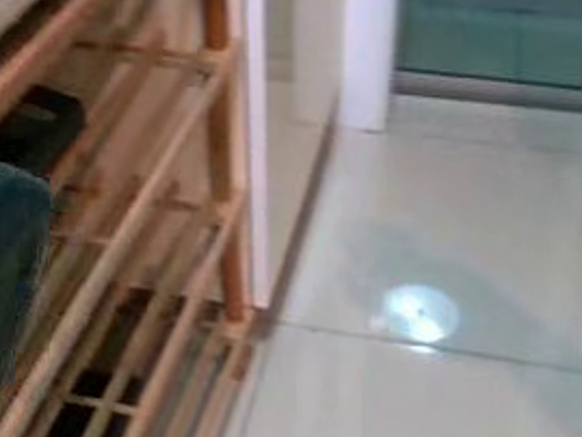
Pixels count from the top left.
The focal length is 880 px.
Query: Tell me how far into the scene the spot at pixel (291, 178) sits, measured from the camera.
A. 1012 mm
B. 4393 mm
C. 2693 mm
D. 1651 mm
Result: A. 1012 mm
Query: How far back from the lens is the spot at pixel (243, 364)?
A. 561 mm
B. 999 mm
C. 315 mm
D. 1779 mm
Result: B. 999 mm
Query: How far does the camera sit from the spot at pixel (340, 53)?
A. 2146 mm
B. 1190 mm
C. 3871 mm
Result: B. 1190 mm
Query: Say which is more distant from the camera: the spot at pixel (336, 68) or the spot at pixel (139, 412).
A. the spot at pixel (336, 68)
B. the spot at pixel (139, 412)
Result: A. the spot at pixel (336, 68)
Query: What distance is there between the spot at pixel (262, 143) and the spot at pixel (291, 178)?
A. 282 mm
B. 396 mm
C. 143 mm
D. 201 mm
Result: C. 143 mm
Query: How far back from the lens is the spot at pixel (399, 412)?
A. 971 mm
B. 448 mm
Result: A. 971 mm
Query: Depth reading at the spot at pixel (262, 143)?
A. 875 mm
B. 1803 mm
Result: A. 875 mm
